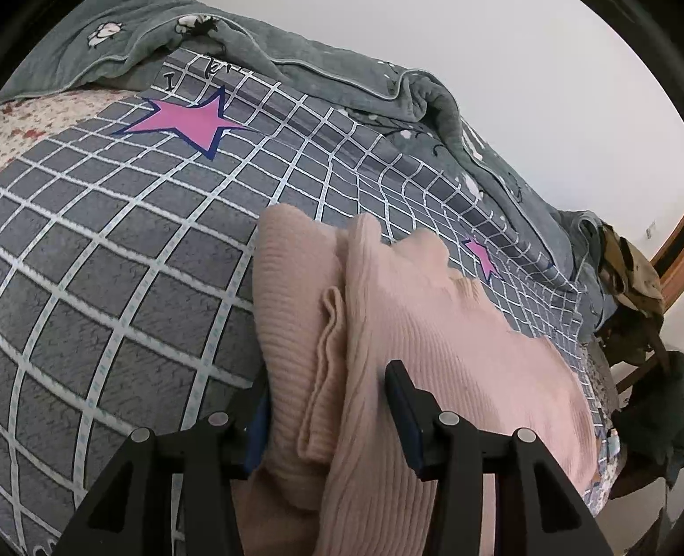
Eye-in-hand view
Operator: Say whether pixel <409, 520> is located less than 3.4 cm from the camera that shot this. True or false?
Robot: False.
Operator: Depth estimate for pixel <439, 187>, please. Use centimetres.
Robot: 42.8
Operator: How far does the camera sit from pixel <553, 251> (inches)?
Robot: 20.2
